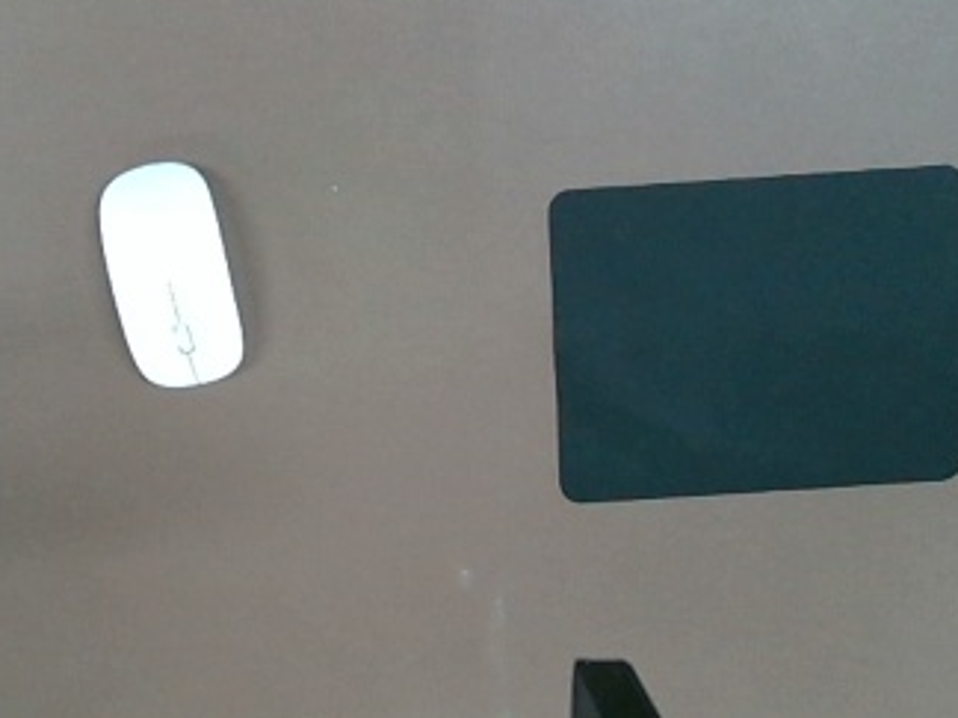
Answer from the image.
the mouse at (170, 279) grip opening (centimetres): 6.0
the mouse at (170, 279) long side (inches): 4.4
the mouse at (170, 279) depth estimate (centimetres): 56.6
